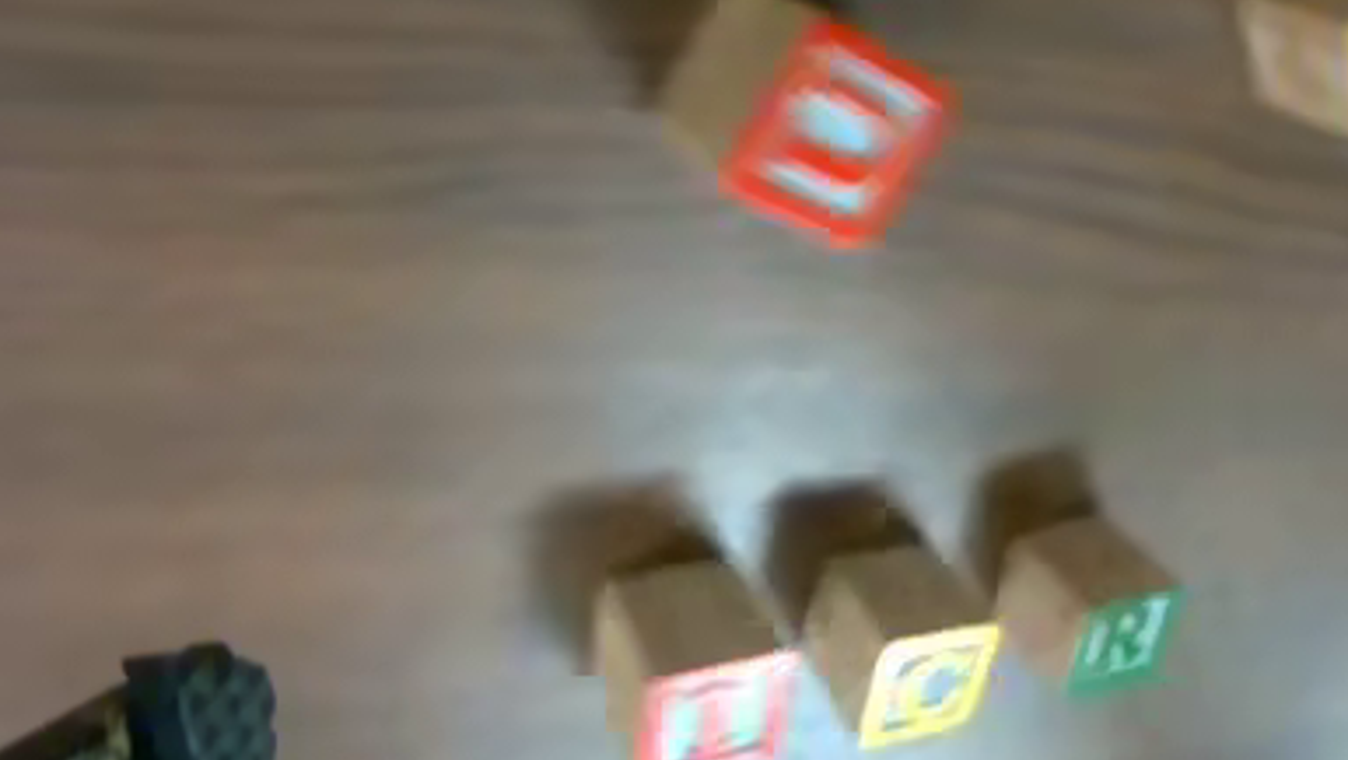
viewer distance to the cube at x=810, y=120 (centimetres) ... 17.1
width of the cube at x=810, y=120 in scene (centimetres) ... 4.2
